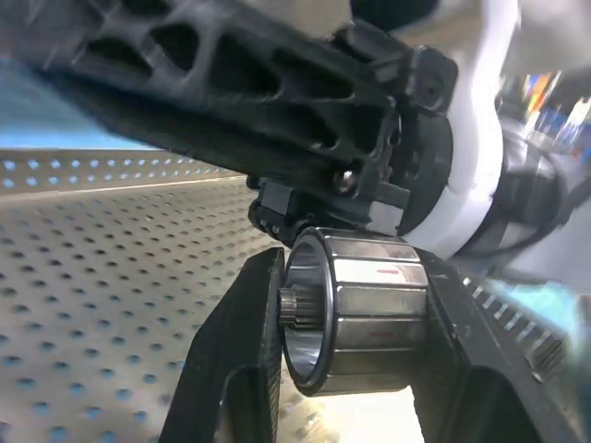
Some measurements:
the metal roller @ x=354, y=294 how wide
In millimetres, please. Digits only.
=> 28
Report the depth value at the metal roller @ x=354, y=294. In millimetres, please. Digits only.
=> 68
